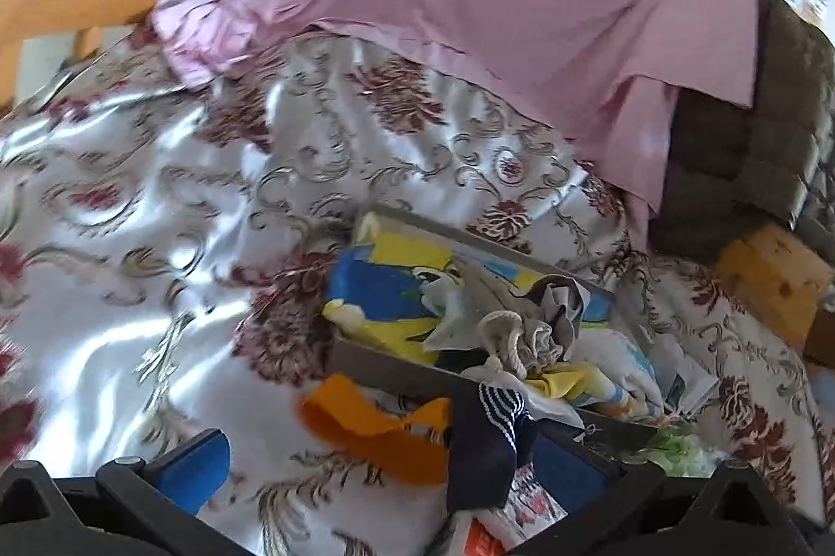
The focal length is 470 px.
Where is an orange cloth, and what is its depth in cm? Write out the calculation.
Location: (335, 412)
Endpoints: (299, 412), (432, 442)
Size in pixels = sqrt((432 - 299)**2 + (442 - 412)**2) = 136 px
Real size ~ 8.2 cm
Distance = focal length * real size / size in pixels = 470 * 8.2 / 136 = 28.3 cm
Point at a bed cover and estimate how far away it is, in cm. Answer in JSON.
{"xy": [104, 282], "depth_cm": 22.1}
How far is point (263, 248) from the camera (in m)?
0.416
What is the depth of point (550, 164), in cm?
67.2
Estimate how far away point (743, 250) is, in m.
0.678
